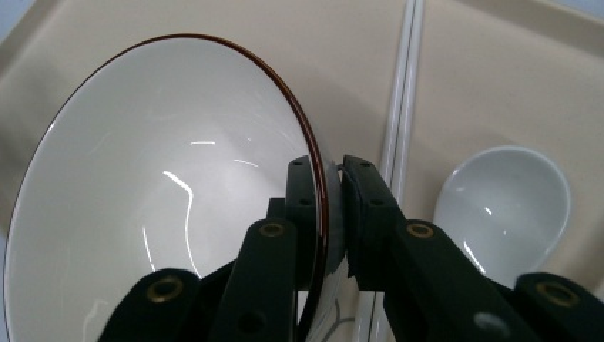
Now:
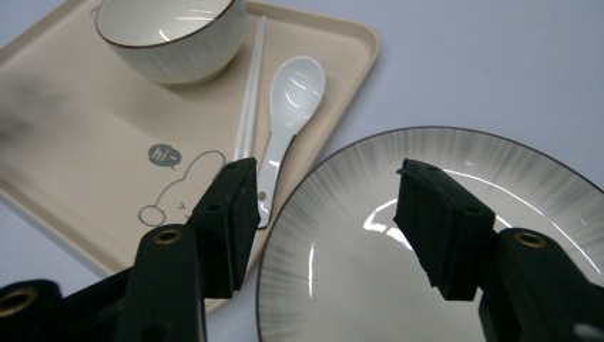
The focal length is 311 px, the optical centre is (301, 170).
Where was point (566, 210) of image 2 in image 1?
out of view
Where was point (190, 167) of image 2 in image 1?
hidden
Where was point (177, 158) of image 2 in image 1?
hidden
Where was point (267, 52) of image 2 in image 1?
[422, 77]
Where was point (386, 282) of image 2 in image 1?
out of view
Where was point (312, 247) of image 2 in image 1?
out of view
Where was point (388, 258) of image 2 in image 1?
out of view
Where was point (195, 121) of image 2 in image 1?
hidden
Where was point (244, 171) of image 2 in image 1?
on the gripper
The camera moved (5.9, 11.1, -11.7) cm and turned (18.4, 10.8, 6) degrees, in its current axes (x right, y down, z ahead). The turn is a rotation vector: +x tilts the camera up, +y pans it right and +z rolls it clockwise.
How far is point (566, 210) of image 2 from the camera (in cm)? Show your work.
Match in image 1: out of view, so can't triangulate
Estimated depth ≈ 16.0 cm
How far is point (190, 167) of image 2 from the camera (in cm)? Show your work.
Match in image 1: hidden, so can't triangulate
Estimated depth ≈ 23.2 cm
